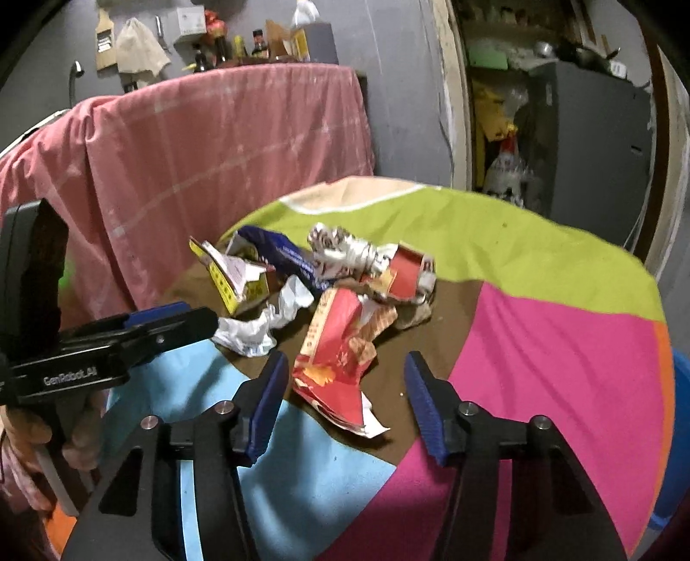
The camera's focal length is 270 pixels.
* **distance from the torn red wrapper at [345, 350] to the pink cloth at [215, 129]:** 0.317 meters
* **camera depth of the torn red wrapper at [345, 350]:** 0.135 meters
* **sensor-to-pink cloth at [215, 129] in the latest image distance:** 0.268 meters
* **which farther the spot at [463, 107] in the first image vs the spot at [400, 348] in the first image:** the spot at [463, 107] in the first image
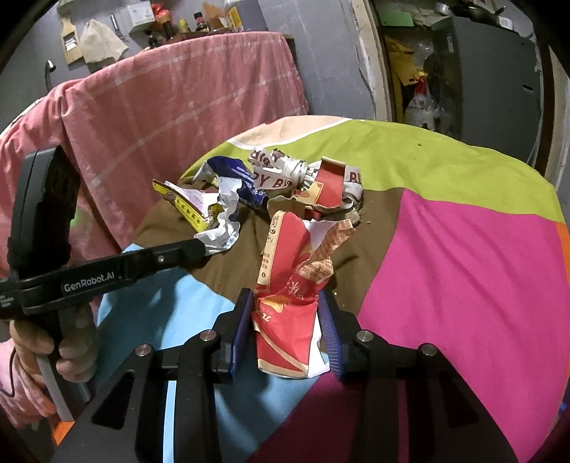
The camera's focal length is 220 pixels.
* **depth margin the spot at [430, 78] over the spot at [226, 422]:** 0.823 meters
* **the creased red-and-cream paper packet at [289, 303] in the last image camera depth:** 0.111 meters
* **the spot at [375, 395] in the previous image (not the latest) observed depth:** 0.133 meters
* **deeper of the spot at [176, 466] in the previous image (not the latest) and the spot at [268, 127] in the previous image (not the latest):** the spot at [268, 127] in the previous image (not the latest)
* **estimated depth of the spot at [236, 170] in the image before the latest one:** 0.320 meters
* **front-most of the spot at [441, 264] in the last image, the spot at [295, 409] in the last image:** the spot at [295, 409] in the last image
